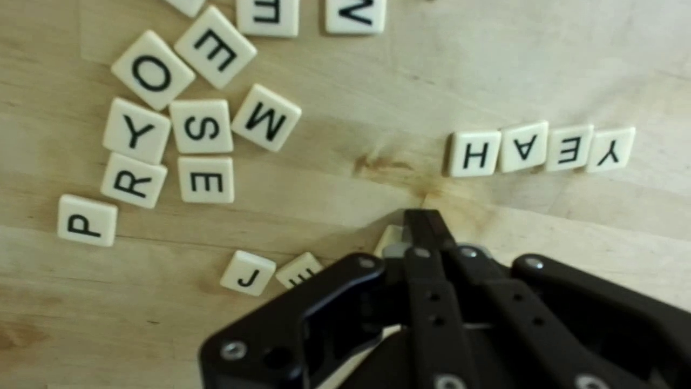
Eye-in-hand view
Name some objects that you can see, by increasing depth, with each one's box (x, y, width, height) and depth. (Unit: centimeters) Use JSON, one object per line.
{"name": "white letter tile", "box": [174, 6, 83, 83], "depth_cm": 12.4}
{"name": "white letter tile", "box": [111, 31, 84, 80], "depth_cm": 12.4}
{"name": "white letter tile", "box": [103, 97, 68, 67], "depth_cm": 13.3}
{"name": "white letter tile", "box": [170, 99, 63, 54], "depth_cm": 13.6}
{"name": "white letter tile", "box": [232, 84, 70, 68], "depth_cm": 13.7}
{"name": "white letter tile", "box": [101, 153, 66, 56], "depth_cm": 14.1}
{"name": "white letter tile", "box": [178, 157, 56, 46], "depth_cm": 14.6}
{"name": "white letter tile", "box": [57, 194, 61, 53], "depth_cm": 14.7}
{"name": "white letter tile", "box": [449, 131, 53, 46], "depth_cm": 15.6}
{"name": "white letter tile", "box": [499, 121, 49, 52], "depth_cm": 15.7}
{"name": "white letter tile", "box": [545, 125, 49, 46], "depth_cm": 16.0}
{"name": "white letter tile", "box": [586, 128, 50, 45], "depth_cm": 16.3}
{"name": "white letter tile", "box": [220, 251, 56, 45], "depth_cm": 17.0}

